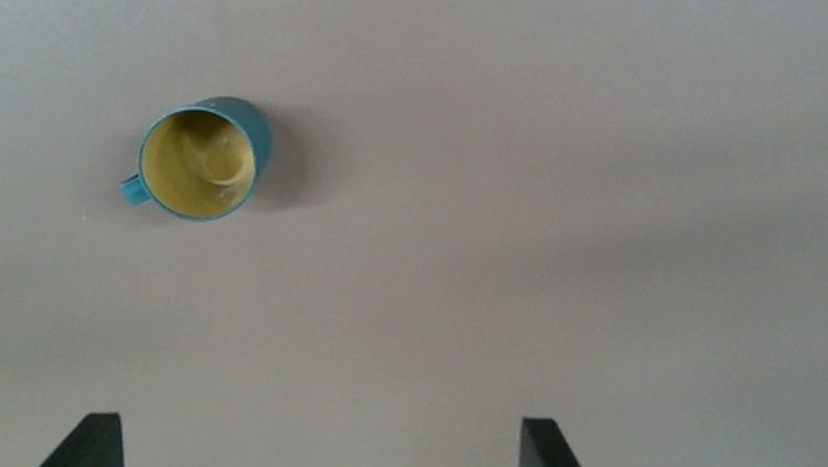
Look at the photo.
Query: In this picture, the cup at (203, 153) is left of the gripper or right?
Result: From what I can see, left.
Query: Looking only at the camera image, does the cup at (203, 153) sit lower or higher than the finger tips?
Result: The cup at (203, 153) is higher in the camera image.
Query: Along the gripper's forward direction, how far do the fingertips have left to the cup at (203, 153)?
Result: Estimated 40.3 centimetres.
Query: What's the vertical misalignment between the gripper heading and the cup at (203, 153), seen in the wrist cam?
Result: 4.1 centimetres up relative to the gripper axis.
